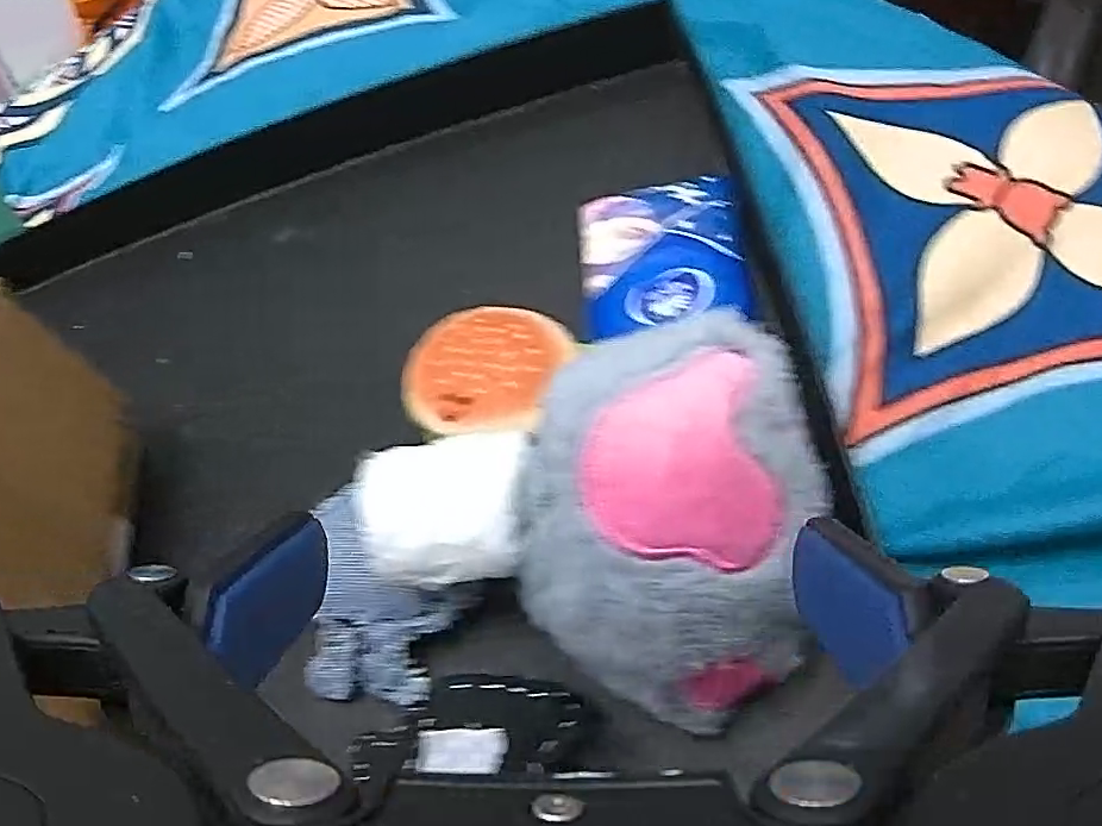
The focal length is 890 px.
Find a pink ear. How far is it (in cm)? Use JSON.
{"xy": [676, 518], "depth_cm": 18.4}
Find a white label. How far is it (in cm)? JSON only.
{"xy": [462, 744], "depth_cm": 20.9}
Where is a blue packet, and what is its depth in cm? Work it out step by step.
Pixel: (664, 256)
Edge pixels: (579, 265), (740, 248)
Size in pixels = √((740 - 579)² + (265 - 248)²) = 162 px
True size ≈ 5.3 cm
Depth = focal length · true size / size in pixels = 890 · 5.3 / 162 = 29.1 cm
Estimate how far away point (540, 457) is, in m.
0.210
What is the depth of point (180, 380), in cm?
34.5
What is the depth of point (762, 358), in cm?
20.1
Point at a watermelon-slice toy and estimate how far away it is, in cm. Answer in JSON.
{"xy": [486, 363], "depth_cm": 26.6}
